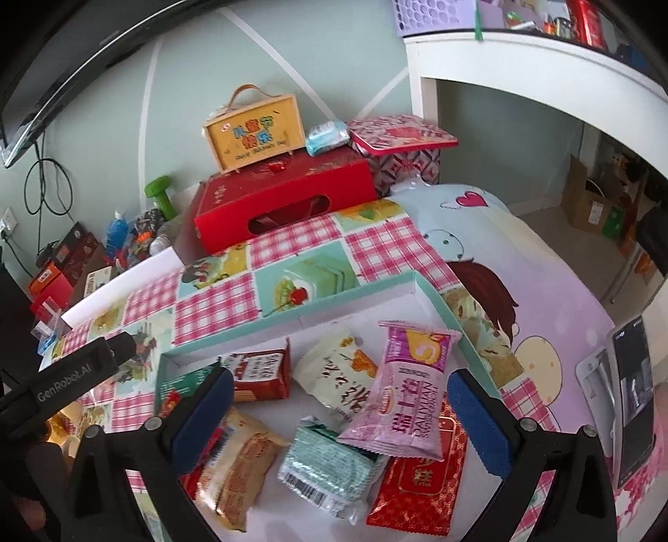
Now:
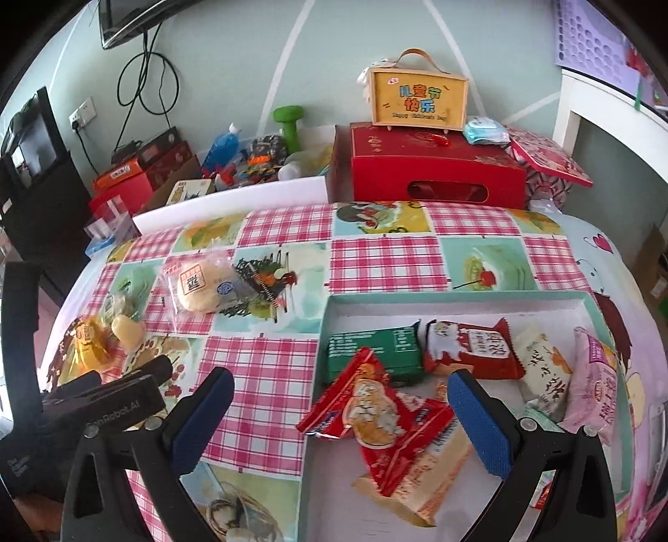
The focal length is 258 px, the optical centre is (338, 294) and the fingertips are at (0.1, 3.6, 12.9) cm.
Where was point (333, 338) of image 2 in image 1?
[162, 386]
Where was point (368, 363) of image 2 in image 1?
[173, 401]
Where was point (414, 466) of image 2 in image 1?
[201, 476]
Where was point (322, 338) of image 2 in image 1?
[157, 388]
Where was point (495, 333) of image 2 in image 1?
[276, 355]
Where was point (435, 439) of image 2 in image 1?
[211, 456]
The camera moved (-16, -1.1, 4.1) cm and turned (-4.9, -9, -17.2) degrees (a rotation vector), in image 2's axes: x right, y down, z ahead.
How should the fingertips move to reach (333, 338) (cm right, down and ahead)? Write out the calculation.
In image 1: (162, 386)
Lens distortion: too large to triangulate
Depth: about 20.0 cm
Right of the camera = (x - centre x) * depth / focal length = (333 - 338) * 20.0 / 258 = -0.4 cm
Down from the camera = (y - centre y) * depth / focal length = (338 - 294) * 20.0 / 258 = 3.4 cm
From the fingertips = (right, down, depth) - fingertips = (-0.4, 3.4, 20.0) - (0.1, 3.6, 12.9) = (-0.5, -0.2, 7.1) cm
Between the fingers? no
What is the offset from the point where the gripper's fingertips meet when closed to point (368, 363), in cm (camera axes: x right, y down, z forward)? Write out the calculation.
In image 1: (173, 401)
Lens distortion: too large to triangulate
Depth: about 17.5 cm
Right of the camera = (x - centre x) * depth / focal length = (368 - 338) * 17.5 / 258 = 2.0 cm
Down from the camera = (y - centre y) * depth / focal length = (363 - 294) * 17.5 / 258 = 4.7 cm
From the fingertips = (right, down, depth) - fingertips = (2.0, 4.7, 17.5) - (0.1, 3.6, 12.9) = (1.9, 1.1, 4.6) cm
Between the fingers? no
